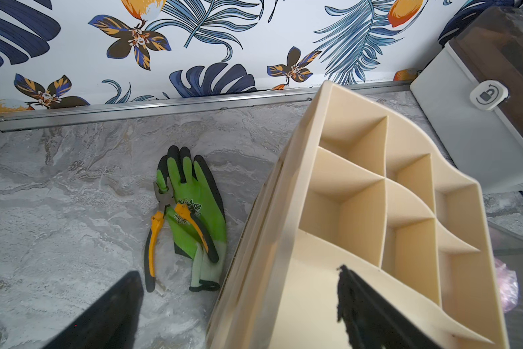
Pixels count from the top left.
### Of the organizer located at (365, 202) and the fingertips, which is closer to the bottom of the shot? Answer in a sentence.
The fingertips are nearer the bottom of the shot than the organizer located at (365, 202).

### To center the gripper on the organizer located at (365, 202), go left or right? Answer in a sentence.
To line up with the organizer, the gripper must shift right.

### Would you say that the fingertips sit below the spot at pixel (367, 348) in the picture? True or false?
False.

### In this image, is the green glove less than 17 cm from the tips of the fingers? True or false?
False.

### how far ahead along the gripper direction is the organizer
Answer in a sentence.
Looking down the gripper's axis, the fingertips are behind the organizer by 5.8 cm.

